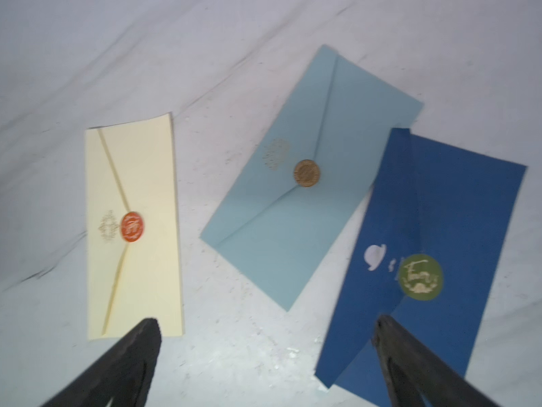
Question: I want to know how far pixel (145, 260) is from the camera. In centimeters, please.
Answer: 24.7 cm

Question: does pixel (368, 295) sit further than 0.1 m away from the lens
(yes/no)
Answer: yes

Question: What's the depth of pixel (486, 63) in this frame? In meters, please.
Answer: 0.211 m

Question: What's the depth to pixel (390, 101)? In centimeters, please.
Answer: 22.0 cm

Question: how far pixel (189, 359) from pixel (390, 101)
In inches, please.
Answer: 12.2 in

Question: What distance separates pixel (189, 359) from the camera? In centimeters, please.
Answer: 23.2 cm

